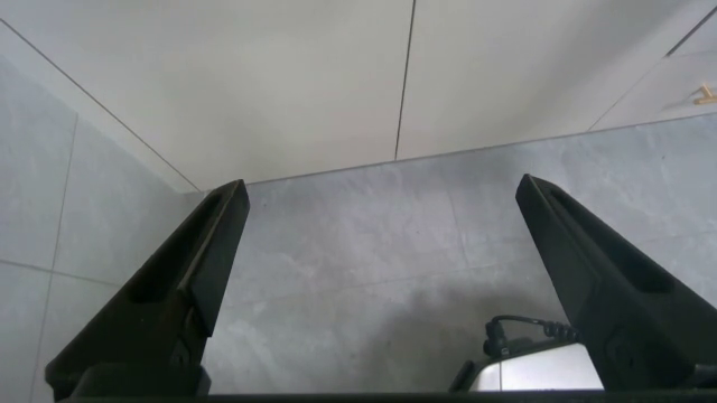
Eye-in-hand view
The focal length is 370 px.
range to pixel x=187, y=132 = 50.9cm
pixel x=91, y=279 camera range = 45.3cm
Euclidean distance pixel x=445, y=142 to pixel x=329, y=209 = 27.4cm
